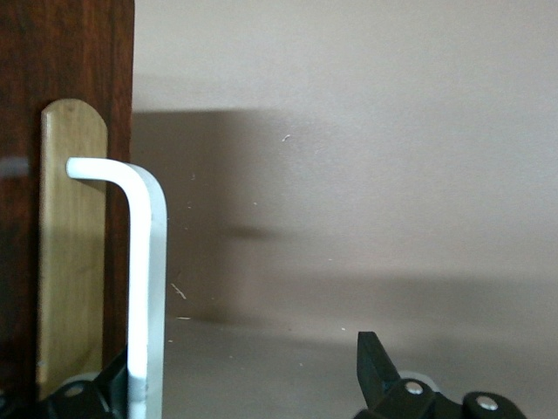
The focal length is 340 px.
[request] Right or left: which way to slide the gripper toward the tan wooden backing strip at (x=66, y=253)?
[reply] left
